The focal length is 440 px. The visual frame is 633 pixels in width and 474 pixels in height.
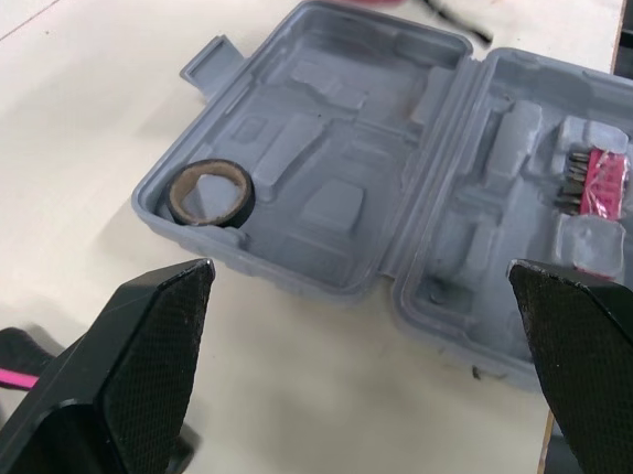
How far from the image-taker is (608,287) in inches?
2.92

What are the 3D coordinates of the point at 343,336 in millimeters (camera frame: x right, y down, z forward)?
(12, 43, 184)

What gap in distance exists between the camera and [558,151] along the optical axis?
0.762 feet

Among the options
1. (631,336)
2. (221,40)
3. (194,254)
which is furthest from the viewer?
(221,40)

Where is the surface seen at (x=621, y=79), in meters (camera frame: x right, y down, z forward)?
(0.178, -0.092, 0.247)

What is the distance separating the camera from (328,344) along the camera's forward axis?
182 millimetres

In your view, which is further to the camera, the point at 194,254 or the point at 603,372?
the point at 194,254

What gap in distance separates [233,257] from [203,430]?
70mm

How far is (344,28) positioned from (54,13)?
9.03 inches

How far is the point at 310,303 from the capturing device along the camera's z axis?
19.2cm

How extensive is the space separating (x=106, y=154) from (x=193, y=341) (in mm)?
196

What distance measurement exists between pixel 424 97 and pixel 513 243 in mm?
102

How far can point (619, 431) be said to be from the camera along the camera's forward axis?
6.4 centimetres

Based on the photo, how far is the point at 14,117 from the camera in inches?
10.48

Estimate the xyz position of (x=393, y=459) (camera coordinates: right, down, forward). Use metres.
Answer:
(0.029, 0.083, 0.159)

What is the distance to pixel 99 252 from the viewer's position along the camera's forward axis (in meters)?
0.208

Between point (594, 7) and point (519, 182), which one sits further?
point (594, 7)

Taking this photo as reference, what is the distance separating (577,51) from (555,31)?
2.8cm

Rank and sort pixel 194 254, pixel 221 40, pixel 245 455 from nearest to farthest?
pixel 245 455, pixel 194 254, pixel 221 40

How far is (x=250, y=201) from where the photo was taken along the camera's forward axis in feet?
0.700

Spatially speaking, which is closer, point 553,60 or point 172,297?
point 172,297

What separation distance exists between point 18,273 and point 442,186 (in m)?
0.206

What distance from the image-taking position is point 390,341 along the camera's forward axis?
0.183 m
